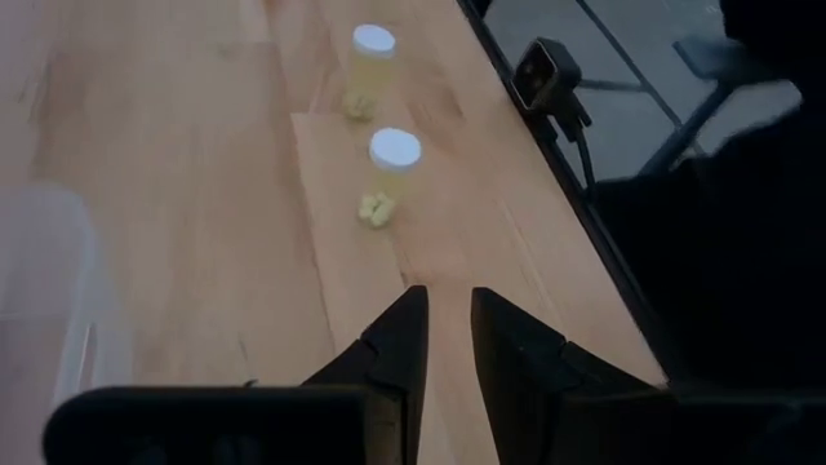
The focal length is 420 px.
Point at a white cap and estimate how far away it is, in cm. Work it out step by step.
Location: (394, 144)
Endpoints: (371, 144), (420, 156)
Size in the image = sqrt((420 - 371)**2 + (156 - 144)**2) = 50 px
True size ~ 2.5 cm
Distance from the camera = focal length * true size / size in the image = 420 * 2.5 / 50 = 21.0 cm
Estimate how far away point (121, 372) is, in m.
0.177
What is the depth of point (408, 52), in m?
0.369
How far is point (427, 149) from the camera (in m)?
0.309
